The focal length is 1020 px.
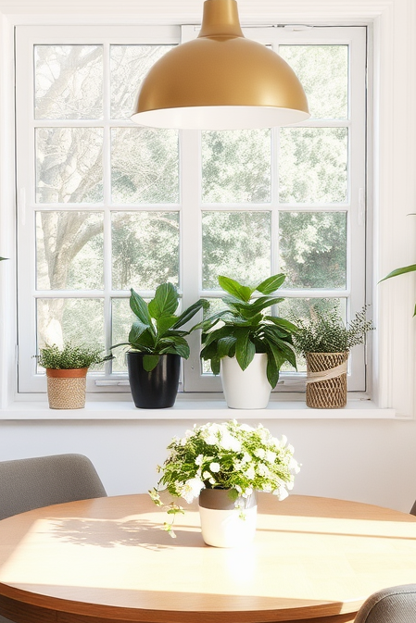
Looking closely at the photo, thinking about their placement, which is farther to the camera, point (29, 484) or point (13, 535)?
point (29, 484)

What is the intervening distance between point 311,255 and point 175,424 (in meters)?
0.78

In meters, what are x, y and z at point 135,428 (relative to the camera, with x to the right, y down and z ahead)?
(-0.24, 0.39, 3.42)

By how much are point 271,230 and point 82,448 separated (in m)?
1.01

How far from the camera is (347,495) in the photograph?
3435 millimetres

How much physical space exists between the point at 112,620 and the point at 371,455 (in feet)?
5.26

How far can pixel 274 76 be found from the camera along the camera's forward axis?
217 cm

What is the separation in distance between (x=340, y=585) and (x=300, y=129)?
193 centimetres

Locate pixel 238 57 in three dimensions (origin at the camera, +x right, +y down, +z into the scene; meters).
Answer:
(0.06, -0.53, 2.16)

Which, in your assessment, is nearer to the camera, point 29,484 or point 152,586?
point 152,586

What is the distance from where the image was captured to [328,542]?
246 centimetres

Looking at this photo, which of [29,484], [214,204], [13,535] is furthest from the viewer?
[214,204]

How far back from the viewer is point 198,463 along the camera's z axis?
2.37 m

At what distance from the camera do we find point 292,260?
3.62 meters

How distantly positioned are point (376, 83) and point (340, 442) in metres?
1.23

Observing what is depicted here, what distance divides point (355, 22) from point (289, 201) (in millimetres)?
655

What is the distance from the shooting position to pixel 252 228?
3.62m

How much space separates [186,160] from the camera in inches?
141

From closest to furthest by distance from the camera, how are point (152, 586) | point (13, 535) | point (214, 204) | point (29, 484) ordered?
point (152, 586) < point (13, 535) < point (29, 484) < point (214, 204)

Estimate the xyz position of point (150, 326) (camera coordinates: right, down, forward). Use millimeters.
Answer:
(-188, 49, 3338)

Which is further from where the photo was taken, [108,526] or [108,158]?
[108,158]

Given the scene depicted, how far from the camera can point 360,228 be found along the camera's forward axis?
3597 millimetres

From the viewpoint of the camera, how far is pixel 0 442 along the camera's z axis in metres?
3.43
